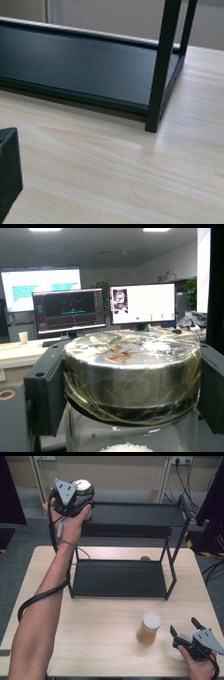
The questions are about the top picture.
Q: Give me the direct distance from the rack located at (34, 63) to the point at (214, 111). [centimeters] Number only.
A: 24.1
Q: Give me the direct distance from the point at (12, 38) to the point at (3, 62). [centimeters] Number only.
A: 11.2
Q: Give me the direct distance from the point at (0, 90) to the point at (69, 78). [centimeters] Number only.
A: 8.3
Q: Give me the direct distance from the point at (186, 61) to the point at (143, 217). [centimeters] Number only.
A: 35.6
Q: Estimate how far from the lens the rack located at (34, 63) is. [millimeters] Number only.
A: 395
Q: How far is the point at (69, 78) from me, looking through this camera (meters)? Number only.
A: 0.363
